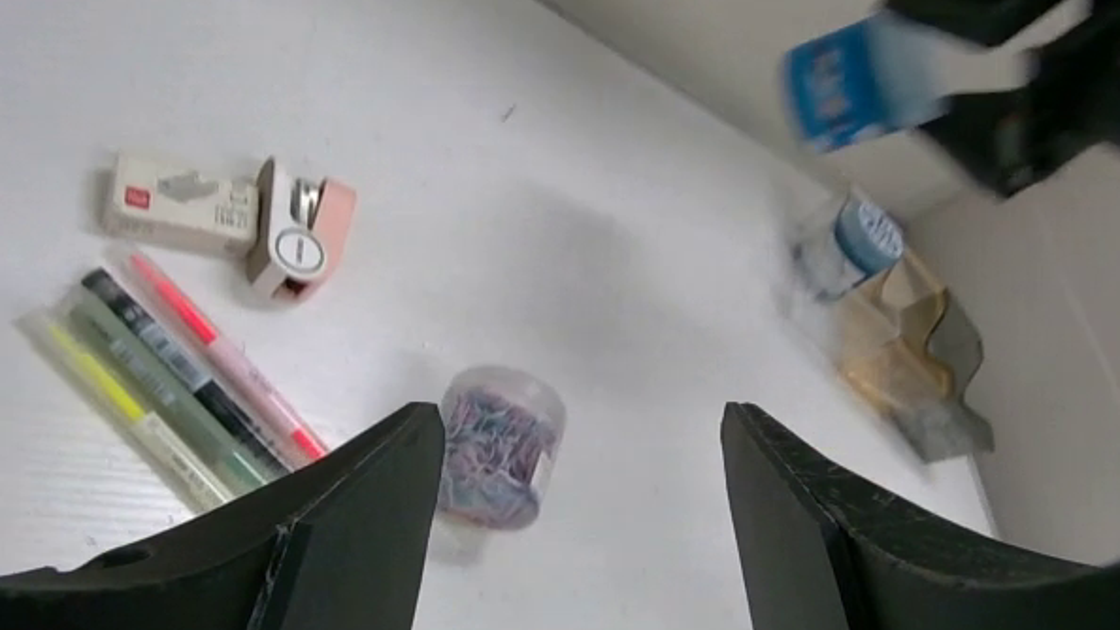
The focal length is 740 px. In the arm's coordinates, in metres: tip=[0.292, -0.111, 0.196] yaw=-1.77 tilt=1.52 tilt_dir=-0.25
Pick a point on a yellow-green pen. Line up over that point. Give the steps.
Yellow-green pen: pixel (144, 425)
Spot straight below the gripper: (255, 609)
Error right in the picture ≈ -0.057 m
Error up in the picture ≈ 0.053 m
Picture right, in the arm's axes = (cos(yaw), sin(yaw)) = (cos(-1.77), sin(-1.77)) = (-0.198, -0.980)
Picture up, in the arm's axes = (-sin(yaw), cos(yaw)) = (0.980, -0.198)
Move = error right × picture right + error up × picture up = -0.057 × (-0.198, -0.980) + 0.053 × (0.980, -0.198) = (0.063, 0.045) m
New position = tip + move = (0.292, -0.111) + (0.063, 0.045) = (0.355, -0.066) m
Distance to move = √(0.063² + 0.045²) = 0.077 m
Already lined up (within 0.02 m)? 0.077 ≥ 0.02, so no
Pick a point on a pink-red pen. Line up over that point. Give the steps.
Pink-red pen: pixel (219, 349)
Spot straight below the gripper: (255, 609)
Error right in the picture ≈ -0.041 m
Error up in the picture ≈ 0.092 m
Picture right, in the arm's axes = (cos(yaw), sin(yaw)) = (cos(-1.77), sin(-1.77)) = (-0.198, -0.980)
Picture up, in the arm's axes = (-sin(yaw), cos(yaw)) = (0.980, -0.198)
Move = error right × picture right + error up × picture up = -0.041 × (-0.198, -0.980) + 0.092 × (0.980, -0.198) = (0.098, 0.022) m
New position = tip + move = (0.292, -0.111) + (0.098, 0.022) = (0.390, -0.089) m
Distance to move = √(0.098² + 0.022²) = 0.100 m
Already lined up (within 0.02 m)? 0.100 ≥ 0.02, so no
